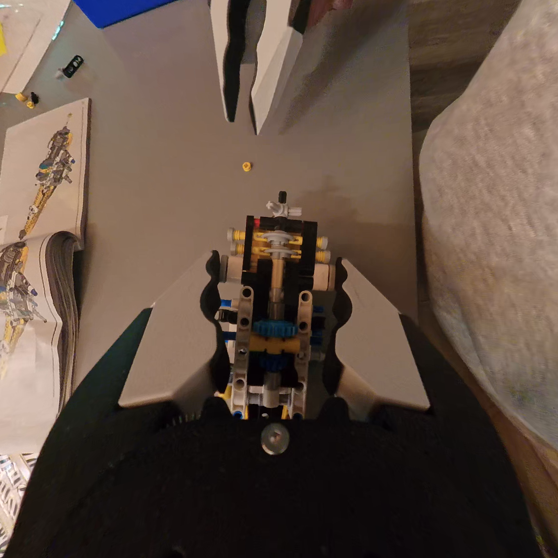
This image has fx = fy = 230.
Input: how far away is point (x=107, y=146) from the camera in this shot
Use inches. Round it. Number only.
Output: 10
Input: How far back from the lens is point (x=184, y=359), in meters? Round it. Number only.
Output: 0.07
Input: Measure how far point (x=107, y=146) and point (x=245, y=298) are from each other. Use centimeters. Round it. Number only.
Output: 27
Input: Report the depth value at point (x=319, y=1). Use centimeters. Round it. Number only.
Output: 17
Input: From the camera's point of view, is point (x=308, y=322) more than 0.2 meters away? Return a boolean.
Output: false
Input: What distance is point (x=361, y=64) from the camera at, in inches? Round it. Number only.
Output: 8
